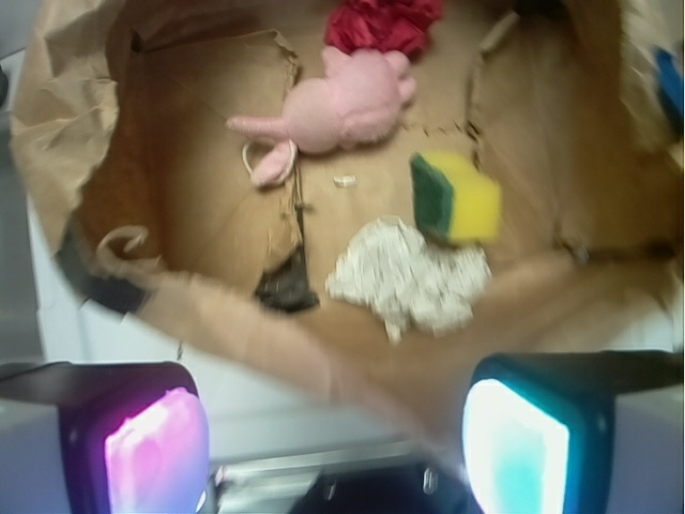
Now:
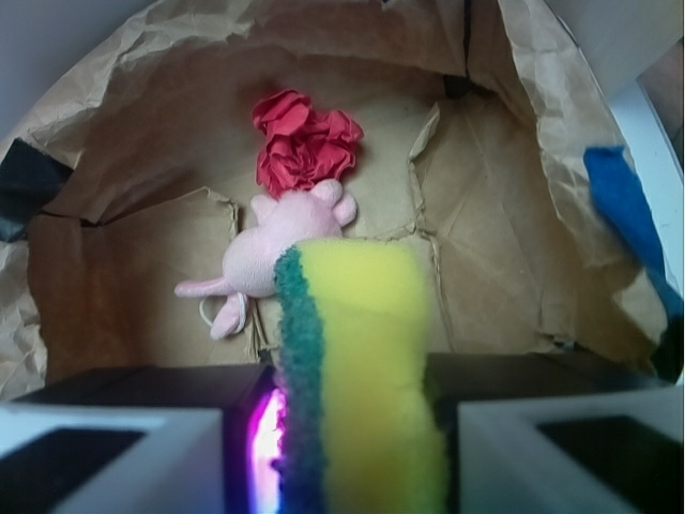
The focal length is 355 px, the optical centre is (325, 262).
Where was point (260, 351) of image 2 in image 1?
[297, 208]
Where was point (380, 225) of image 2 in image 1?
[431, 115]
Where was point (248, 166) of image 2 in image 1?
[312, 28]
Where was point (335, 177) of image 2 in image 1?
[404, 52]
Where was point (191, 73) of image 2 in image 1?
out of view
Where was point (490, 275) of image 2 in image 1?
[519, 184]
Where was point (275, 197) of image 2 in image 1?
[348, 53]
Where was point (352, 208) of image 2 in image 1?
[413, 89]
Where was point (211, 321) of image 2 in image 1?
[251, 168]
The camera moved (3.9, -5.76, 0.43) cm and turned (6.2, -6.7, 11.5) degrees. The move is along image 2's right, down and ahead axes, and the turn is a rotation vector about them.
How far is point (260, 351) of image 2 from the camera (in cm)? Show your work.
Match in image 1: (297, 208)
Lens distortion: small
Without the rotation = (297, 208) rotated by (-6.2, 6.7, -11.5) degrees = (332, 249)
Parallax in y = 249 − 351 = -102 px
Pixels from centre = 249 − 262 = -13 px
Depth = (focal length × move down − pixels from centre × move ahead) / parallax = (355 × (-5.76) − (-13) × 0.43) / (-102) = (-2044.8 − (-5.59)) / (-102) = -2039.21 / (-102) = 20.0 cm
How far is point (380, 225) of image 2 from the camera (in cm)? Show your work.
Match in image 1: (431, 115)
Lens distortion: small
Without the rotation = (431, 115) rotated by (-6.2, 6.7, -11.5) degrees = (444, 132)
Parallax in y = 132 − 225 = -93 px
Pixels from centre = 132 − 262 = -130 px
Depth = (focal length × move down − pixels from centre × move ahead) / parallax = (355 × (-5.76) − (-130) × 0.43) / (-93) = (-2044.8 − (-55.9)) / (-93) = -1988.9 / (-93) = 21.4 cm
